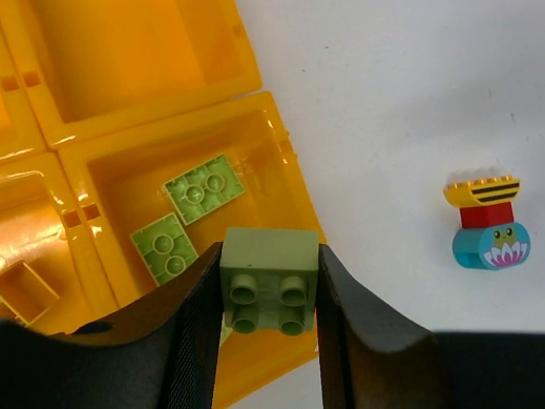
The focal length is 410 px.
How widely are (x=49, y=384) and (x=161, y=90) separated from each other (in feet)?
0.905

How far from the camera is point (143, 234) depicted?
0.264 meters

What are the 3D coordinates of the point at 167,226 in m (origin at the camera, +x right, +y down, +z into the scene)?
(-0.068, 0.014, 0.269)

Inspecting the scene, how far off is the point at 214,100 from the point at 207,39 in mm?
65

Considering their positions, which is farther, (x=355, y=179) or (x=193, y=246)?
(x=355, y=179)

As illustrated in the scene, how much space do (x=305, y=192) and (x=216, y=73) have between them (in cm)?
10.4

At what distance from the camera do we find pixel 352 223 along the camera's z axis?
34.1cm

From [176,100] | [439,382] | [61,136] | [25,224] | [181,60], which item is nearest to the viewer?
[439,382]

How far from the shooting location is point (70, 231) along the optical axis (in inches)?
7.96

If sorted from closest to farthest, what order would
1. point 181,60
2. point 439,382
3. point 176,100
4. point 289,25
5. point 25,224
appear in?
point 439,382, point 176,100, point 25,224, point 181,60, point 289,25

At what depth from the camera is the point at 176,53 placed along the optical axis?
301 millimetres

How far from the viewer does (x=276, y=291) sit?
13.1 cm

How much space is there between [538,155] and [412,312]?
0.227 meters

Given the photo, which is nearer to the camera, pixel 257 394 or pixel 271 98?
pixel 271 98

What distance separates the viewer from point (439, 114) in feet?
1.249

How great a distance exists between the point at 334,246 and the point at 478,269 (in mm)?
155

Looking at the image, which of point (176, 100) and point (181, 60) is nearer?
point (176, 100)

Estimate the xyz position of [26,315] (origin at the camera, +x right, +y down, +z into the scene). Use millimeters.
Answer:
(-134, 61, 227)

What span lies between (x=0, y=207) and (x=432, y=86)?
355 mm

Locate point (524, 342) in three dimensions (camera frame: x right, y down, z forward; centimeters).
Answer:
(2.1, 1.1, 3.3)

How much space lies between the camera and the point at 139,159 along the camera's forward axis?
0.246 m

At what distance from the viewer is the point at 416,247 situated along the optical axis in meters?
0.361

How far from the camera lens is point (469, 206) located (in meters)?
0.366
